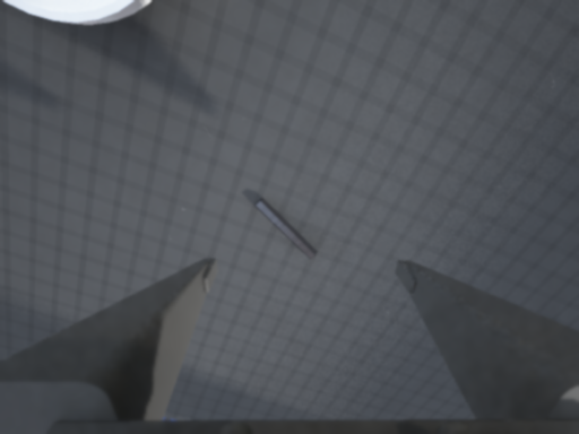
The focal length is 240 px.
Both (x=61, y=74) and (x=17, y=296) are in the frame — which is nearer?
(x=61, y=74)

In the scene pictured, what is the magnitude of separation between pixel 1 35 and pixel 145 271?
0.15m

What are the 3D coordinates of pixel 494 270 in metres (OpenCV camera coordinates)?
(0.153, 0.040, 0.181)

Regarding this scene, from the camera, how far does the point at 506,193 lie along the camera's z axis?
0.16m

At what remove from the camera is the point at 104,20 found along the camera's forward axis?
100mm

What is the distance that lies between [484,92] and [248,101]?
13.3 cm

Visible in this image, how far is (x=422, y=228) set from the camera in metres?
0.17

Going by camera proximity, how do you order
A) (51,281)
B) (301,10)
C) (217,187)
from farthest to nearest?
1. (51,281)
2. (217,187)
3. (301,10)

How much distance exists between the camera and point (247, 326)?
0.20 metres

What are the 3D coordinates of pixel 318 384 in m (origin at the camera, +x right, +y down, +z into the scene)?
(0.027, 0.158, 0.229)

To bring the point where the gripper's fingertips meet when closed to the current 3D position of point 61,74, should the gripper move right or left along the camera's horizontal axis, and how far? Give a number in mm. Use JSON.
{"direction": "left", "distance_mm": 133}

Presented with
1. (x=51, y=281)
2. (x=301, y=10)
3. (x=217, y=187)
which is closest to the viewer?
(x=301, y=10)

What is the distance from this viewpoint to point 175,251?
17.5 centimetres

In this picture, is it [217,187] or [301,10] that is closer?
[301,10]

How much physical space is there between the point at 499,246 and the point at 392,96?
0.13 m

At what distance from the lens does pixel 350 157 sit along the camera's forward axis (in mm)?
150

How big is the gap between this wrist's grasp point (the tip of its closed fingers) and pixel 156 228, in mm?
120

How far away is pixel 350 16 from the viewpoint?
0.407ft

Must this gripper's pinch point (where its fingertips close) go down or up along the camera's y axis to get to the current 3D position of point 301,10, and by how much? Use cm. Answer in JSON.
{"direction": "up", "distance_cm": 12.5}

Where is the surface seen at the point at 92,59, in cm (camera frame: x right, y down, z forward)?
(-10.6, -8.5, 13.1)

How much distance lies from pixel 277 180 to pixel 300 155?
21 millimetres

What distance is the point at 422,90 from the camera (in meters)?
0.14

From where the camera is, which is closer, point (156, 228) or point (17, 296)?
point (156, 228)

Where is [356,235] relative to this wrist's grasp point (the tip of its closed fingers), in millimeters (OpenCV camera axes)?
(40, -8, 67)

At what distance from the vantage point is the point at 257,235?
171mm

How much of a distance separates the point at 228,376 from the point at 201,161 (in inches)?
7.76

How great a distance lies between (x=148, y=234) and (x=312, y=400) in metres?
0.22
